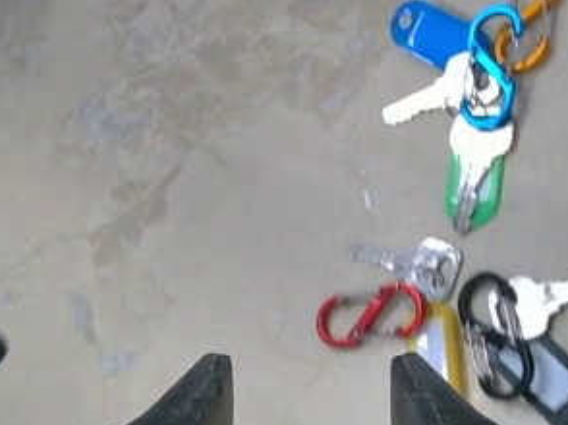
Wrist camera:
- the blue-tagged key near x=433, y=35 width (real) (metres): 0.023
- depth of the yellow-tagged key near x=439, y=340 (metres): 0.295
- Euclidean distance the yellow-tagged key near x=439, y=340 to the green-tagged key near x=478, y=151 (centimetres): 7.8
